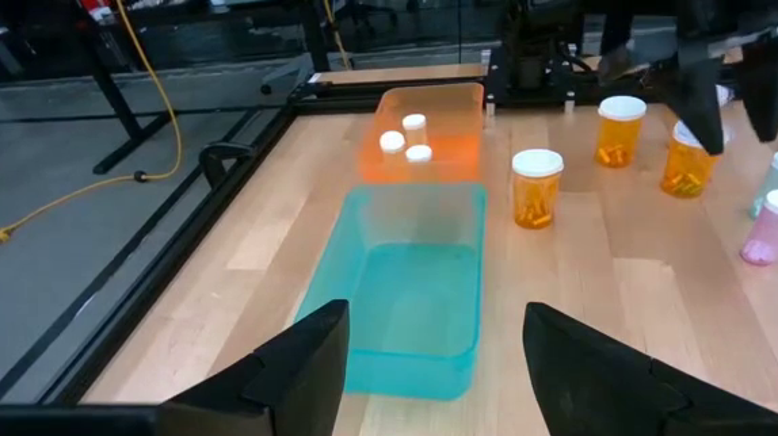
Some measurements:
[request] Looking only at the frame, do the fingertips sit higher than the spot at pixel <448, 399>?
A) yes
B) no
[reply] A
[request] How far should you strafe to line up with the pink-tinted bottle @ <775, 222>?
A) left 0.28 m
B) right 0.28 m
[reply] B
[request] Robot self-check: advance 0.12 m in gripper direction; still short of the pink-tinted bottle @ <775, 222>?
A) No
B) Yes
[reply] B
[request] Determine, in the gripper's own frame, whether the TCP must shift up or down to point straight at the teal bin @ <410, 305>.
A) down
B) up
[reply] A
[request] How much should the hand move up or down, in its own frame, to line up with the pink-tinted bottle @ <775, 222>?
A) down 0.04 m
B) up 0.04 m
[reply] A
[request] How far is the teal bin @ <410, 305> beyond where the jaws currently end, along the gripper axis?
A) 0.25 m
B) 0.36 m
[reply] A
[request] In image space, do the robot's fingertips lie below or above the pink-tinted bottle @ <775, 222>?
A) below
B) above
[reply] A
